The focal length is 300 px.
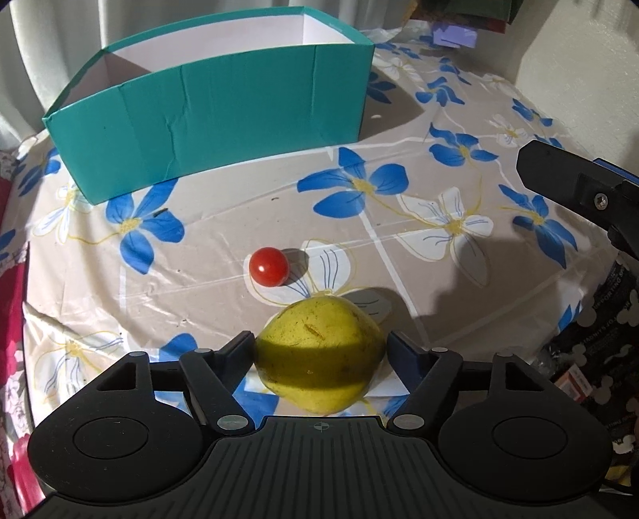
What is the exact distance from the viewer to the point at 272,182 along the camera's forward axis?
0.252 metres

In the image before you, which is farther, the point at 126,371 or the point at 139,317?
the point at 139,317

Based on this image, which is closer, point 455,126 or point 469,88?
point 455,126

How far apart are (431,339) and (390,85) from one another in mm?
371

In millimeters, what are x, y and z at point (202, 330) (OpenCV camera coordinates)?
(-76, 44, 181)

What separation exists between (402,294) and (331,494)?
6.89 inches

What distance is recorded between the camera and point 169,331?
17.8 cm

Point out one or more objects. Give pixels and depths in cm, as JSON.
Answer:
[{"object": "yellow-green pear-like fruit", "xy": [320, 359], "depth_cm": 11.6}, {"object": "small red tomato", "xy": [268, 266], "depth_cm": 18.7}, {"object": "teal open box", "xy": [216, 108], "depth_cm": 20.5}]

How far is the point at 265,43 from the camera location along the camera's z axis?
0.327m

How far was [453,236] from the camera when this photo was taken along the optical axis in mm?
237

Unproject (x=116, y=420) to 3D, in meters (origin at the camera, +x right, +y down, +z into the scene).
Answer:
(-0.050, 0.039, 0.053)

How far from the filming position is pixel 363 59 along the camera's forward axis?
0.680 ft

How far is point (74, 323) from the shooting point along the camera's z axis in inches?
6.67

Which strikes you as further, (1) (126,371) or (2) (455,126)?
(2) (455,126)

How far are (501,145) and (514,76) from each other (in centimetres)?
34.0

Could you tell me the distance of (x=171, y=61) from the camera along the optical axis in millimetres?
298

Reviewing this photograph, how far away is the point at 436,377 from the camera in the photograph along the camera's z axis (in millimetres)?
80

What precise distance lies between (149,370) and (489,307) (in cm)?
22.4
